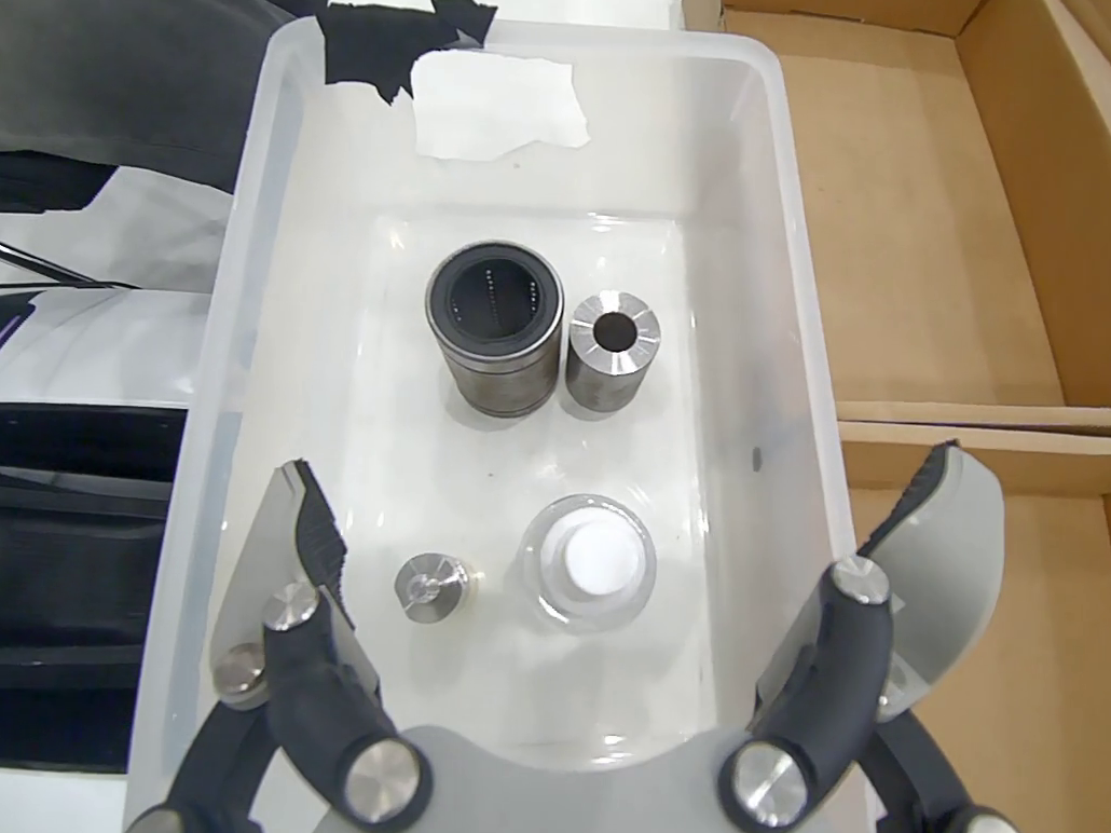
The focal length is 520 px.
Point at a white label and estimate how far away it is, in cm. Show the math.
Location: (493, 106)
Edges: (415, 111), (576, 98)
Span in pixels = √((576 − 415)² + (111 − 98)²) = 162 px
Real span ≈ 7.1 cm
Depth = focal length × real span ÷ span in pixels = 520 × 7.1 ÷ 162 = 22.8 cm
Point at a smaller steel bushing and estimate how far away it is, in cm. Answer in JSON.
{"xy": [614, 351], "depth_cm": 22.4}
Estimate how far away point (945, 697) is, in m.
0.231
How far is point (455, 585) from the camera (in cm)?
19.2
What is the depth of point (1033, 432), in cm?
20.5
